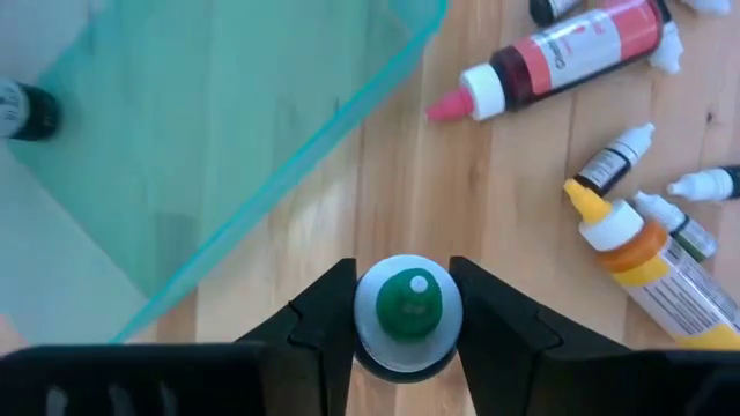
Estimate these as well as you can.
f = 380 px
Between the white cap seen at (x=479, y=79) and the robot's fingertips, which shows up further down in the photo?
the robot's fingertips
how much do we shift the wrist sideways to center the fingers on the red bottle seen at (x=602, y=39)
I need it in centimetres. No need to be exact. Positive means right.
10
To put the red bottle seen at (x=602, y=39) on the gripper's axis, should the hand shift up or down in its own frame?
up
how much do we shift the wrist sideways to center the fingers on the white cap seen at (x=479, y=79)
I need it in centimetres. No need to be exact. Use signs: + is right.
4
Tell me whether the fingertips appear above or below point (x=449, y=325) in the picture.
above
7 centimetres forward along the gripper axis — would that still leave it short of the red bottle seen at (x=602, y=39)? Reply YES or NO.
YES
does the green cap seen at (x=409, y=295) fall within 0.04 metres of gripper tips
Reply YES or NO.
YES
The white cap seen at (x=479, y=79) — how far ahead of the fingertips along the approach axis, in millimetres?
109
